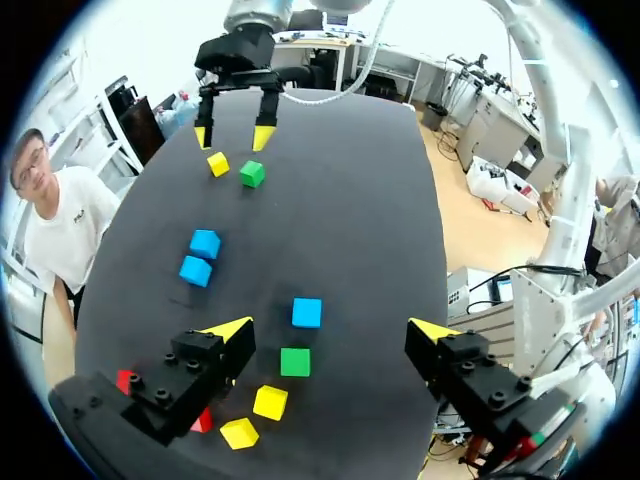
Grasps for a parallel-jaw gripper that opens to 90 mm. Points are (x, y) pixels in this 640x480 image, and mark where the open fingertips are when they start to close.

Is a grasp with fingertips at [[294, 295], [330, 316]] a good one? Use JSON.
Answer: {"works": true}

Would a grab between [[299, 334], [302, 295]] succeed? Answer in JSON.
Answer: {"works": true}

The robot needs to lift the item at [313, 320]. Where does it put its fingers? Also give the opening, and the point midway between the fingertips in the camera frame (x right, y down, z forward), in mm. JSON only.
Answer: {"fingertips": [[286, 314], [329, 316]], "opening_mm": 51, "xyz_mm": [-26, 84, 238]}

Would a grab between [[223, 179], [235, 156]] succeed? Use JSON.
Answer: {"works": false, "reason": "slips"}

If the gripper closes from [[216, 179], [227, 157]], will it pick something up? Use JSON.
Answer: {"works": true}

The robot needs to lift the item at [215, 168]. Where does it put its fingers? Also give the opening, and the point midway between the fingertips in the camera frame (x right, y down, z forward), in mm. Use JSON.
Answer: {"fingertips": [[207, 174], [231, 161]], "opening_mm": 53, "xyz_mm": [-209, -145, 342]}

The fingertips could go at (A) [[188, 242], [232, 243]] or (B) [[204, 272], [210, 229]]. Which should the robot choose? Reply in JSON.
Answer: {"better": "A", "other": "blocked"}

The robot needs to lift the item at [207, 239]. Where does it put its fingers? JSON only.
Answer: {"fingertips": [[186, 246], [232, 247]]}

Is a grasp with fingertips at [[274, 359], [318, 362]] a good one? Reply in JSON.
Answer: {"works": true}

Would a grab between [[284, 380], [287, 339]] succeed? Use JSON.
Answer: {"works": true}

